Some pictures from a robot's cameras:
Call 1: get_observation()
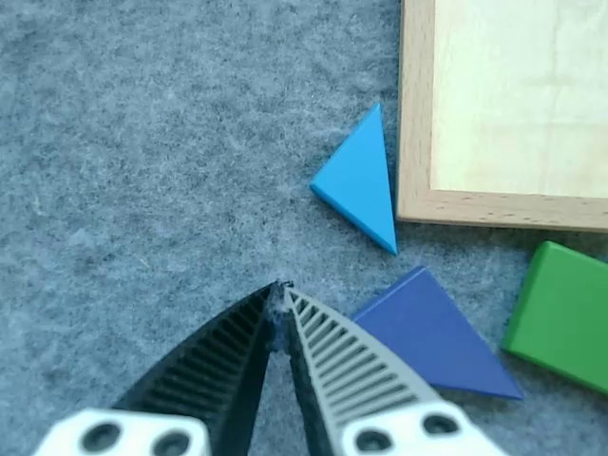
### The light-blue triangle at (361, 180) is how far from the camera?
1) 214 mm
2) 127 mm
2

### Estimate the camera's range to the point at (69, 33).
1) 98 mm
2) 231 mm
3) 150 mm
3

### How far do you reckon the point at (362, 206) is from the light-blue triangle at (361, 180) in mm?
8 mm

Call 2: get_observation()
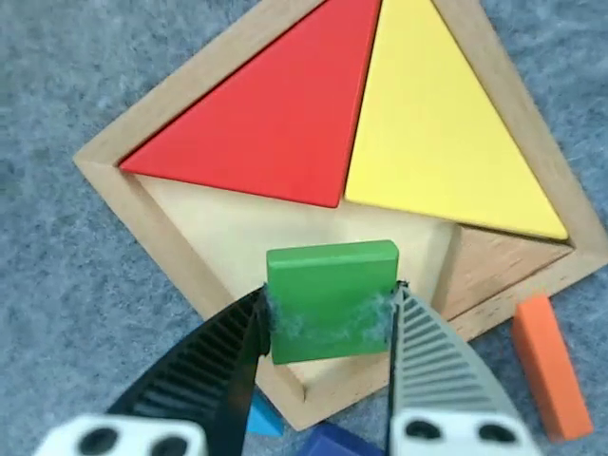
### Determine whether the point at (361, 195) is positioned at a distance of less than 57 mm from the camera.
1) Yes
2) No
2

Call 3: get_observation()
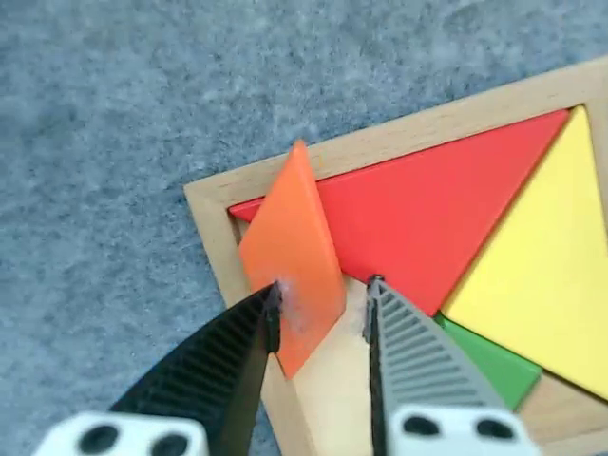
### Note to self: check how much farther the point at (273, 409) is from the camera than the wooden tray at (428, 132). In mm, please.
24 mm

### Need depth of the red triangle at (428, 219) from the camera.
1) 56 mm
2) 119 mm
2

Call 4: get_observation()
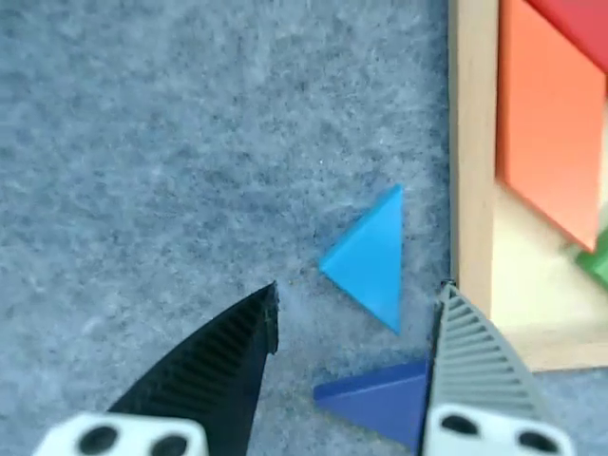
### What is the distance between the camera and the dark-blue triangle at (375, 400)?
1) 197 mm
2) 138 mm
2

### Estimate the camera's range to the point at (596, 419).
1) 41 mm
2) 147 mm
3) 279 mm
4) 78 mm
2

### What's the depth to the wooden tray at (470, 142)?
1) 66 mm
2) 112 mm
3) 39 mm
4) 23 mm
2

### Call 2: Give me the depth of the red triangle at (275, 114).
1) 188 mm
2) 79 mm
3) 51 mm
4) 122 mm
4

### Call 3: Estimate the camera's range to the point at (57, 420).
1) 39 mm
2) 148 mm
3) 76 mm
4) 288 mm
2

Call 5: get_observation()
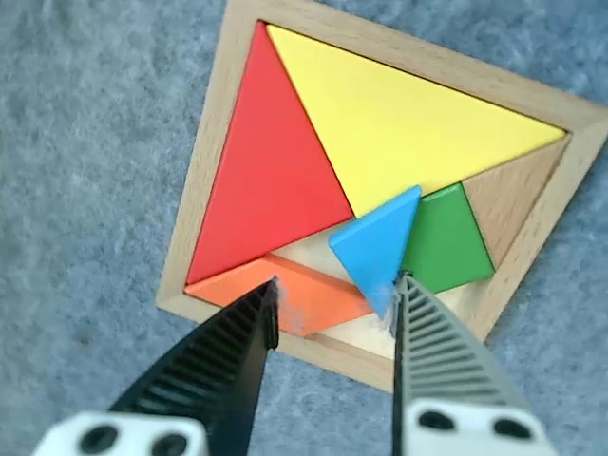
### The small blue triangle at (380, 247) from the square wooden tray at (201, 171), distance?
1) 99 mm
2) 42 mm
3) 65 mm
3

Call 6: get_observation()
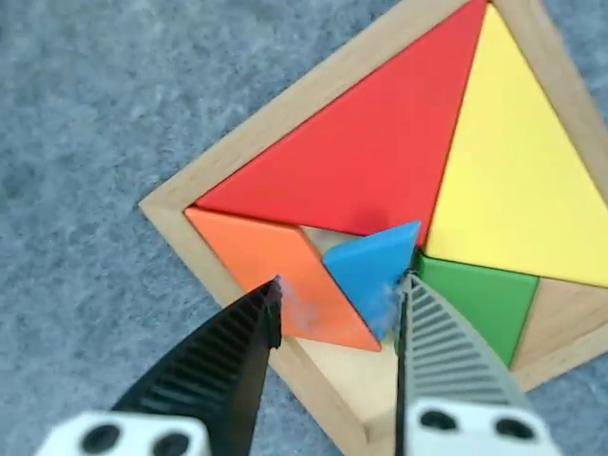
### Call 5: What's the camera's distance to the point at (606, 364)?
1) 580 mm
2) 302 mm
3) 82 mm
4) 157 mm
4

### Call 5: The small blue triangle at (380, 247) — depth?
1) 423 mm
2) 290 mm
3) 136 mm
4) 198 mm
3

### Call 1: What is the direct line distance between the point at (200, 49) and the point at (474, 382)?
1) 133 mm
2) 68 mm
1

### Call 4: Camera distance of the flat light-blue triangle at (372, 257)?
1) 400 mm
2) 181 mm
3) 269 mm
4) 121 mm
4

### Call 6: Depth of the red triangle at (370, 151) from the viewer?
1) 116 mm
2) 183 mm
1

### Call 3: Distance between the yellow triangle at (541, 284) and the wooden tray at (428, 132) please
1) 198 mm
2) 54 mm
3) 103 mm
2

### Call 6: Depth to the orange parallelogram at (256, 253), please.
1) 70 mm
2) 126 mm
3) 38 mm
2

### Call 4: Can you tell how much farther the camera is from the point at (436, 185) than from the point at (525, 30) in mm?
21 mm

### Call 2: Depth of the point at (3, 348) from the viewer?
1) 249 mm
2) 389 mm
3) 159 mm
3

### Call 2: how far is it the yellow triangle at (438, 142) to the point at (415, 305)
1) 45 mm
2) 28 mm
1

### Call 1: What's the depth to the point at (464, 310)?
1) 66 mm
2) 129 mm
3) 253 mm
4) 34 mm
2

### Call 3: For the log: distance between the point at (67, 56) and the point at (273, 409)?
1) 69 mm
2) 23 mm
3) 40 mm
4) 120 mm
4

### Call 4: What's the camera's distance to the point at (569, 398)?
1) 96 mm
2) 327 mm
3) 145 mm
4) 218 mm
3

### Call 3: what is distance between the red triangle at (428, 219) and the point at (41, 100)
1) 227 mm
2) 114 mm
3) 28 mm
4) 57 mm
2

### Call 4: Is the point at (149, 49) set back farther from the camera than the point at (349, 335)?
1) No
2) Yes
1

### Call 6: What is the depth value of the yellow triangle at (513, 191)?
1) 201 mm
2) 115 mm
2

